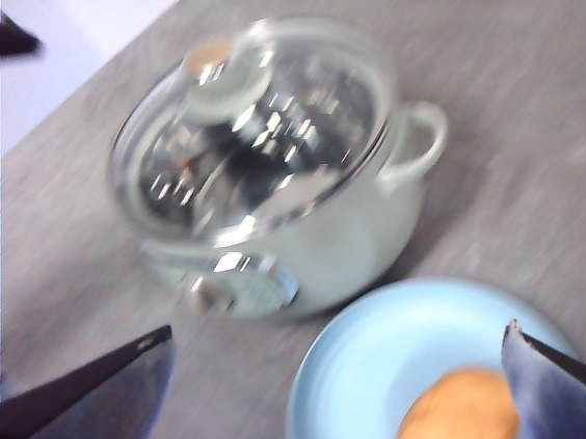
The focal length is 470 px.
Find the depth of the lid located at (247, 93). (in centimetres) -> 34.0 cm
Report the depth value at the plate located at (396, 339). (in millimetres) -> 370 mm
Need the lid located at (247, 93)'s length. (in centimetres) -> 22.7 cm
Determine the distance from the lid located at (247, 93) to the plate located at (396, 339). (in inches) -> 8.6 in
